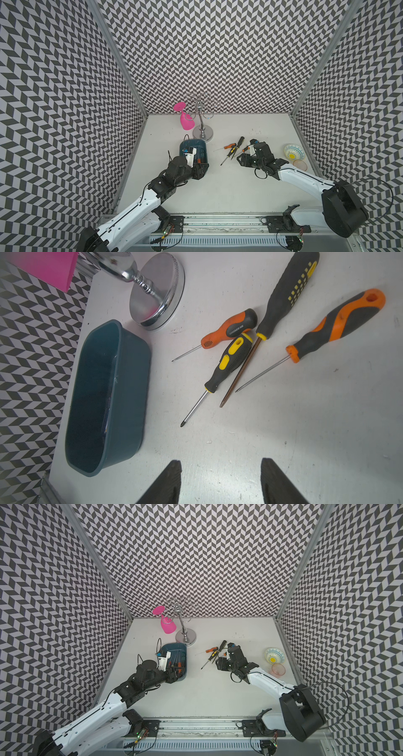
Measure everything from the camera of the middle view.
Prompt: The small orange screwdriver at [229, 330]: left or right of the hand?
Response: right

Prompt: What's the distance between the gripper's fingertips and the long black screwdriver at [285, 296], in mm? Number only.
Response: 163

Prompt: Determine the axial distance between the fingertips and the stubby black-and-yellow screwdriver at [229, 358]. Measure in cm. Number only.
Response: 10.1

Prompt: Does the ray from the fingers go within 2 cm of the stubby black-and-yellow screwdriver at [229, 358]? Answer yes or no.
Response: no

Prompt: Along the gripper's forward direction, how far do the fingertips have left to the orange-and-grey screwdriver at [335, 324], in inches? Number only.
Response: 2.7

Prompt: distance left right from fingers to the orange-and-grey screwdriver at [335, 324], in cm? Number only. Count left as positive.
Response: -10.7

